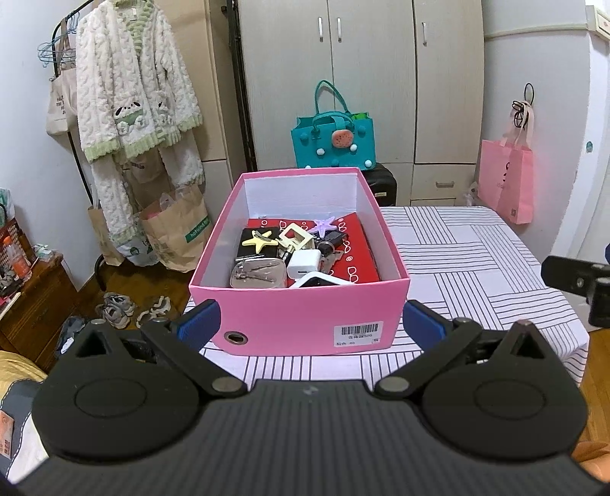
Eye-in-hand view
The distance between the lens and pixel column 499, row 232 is 19.3 in.
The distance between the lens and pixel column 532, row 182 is 29.4 in.
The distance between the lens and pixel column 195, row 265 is 49.2 in.
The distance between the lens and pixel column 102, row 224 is 47.2 in.
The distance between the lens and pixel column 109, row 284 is 56.1 in.
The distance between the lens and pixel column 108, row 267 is 58.1 in.
